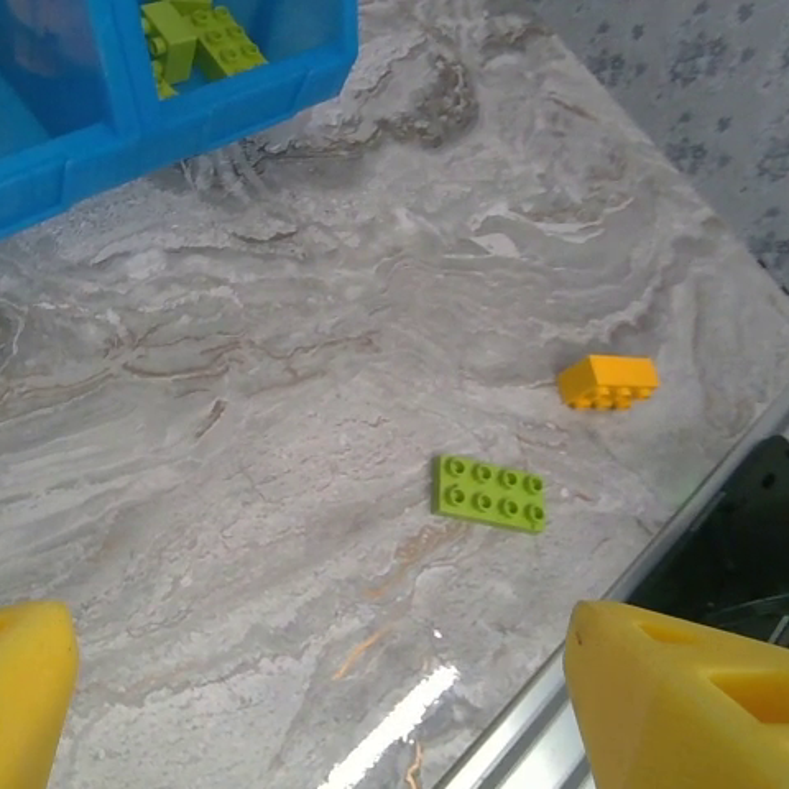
For the orange lego at pixel <600, 382> to reach the blue bin at pixel <69, 115>, which vertical direction in the image does it need to move? -> Up
If the orange lego at pixel <600, 382> stays put, which way does the blue bin at pixel <69, 115> go to reach it, right or left? -> Right
Quick one: in the image, is the green lego at pixel <490, 493> down or up from the blue bin at pixel <69, 115>? -> Down
